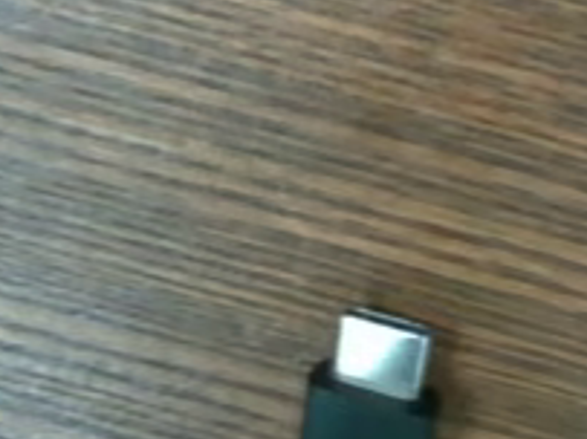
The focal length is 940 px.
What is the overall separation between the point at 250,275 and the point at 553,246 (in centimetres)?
2.7

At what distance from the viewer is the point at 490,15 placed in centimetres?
7.6

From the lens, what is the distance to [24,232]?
0.290ft

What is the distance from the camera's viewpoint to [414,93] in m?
0.079

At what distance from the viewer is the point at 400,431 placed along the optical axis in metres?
0.085

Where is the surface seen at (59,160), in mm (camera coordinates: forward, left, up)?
(86, 21, 5)

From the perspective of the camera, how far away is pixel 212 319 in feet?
0.289

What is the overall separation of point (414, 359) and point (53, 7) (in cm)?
4.4

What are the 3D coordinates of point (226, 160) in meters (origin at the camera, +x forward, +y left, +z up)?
(0.083, 0.006, 0.005)

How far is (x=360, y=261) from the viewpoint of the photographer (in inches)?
3.31

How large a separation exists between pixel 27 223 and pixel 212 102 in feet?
0.070

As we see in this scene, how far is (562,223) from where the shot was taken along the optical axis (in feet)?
0.263

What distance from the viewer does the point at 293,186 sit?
0.272 ft

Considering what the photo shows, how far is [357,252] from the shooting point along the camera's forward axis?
0.275 feet

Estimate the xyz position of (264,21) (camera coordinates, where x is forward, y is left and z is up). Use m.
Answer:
(0.079, 0.002, 0.016)

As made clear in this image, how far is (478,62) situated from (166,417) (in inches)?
1.78
